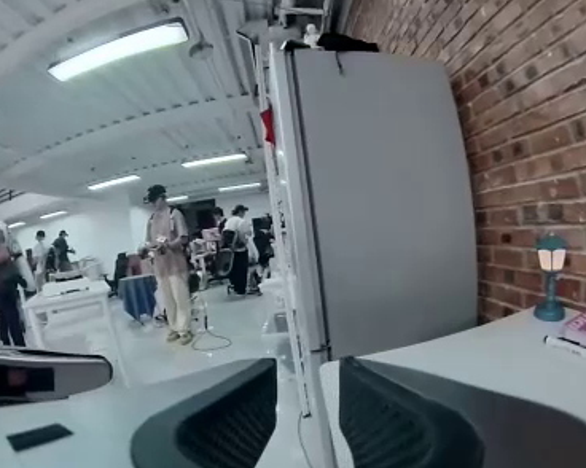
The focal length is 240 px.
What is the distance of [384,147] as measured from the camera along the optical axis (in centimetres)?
59.5

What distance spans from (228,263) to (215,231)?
0.548 metres

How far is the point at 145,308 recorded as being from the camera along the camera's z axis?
2.817 metres

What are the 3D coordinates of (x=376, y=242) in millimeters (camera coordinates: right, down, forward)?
(214, 22, 594)

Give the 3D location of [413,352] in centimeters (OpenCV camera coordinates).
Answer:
(22.6, 22.3, 39.4)

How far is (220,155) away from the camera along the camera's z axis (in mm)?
3680

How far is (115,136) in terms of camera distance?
9.506 feet

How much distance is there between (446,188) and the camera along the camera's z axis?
1.983 feet

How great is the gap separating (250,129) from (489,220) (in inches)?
143.65

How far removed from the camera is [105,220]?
3.401 m

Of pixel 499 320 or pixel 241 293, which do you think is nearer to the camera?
pixel 499 320

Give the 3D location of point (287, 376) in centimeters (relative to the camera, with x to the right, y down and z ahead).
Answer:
(-3.8, 83.8, 128.5)

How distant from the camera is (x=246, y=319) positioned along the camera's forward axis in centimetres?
276.1

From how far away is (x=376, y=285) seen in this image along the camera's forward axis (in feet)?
1.950

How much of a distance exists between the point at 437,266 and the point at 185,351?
2.249 metres

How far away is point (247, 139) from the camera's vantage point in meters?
3.714

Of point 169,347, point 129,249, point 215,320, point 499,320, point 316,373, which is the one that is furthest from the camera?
point 129,249

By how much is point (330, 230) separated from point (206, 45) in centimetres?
193.6

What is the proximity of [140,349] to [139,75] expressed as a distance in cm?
288.8

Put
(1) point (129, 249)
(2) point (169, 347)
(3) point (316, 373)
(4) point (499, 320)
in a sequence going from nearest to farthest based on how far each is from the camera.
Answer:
(4) point (499, 320) < (3) point (316, 373) < (2) point (169, 347) < (1) point (129, 249)

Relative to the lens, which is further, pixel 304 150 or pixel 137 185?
pixel 137 185

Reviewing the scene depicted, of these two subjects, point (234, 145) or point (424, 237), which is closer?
point (424, 237)

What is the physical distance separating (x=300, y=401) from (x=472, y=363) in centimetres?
120.7
